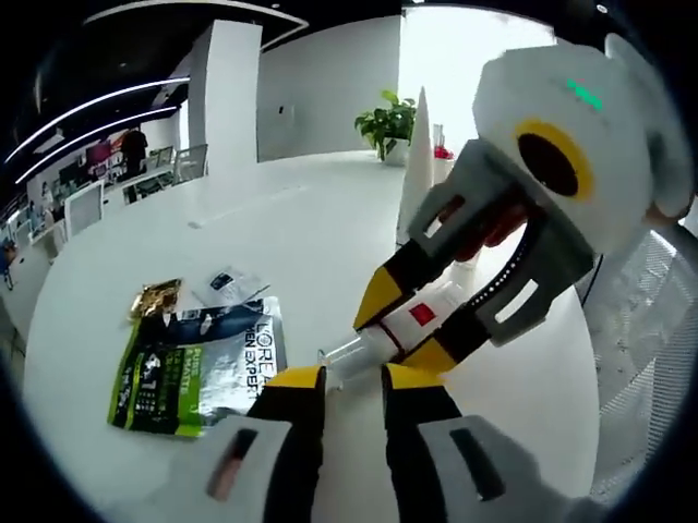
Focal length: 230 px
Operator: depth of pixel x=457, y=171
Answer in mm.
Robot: 100
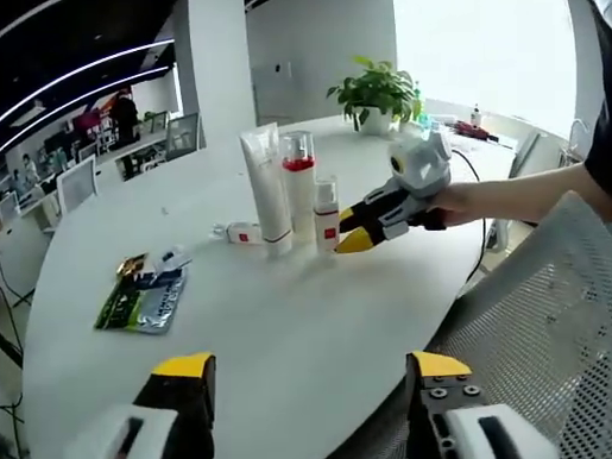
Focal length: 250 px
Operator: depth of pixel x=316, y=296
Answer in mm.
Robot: 297
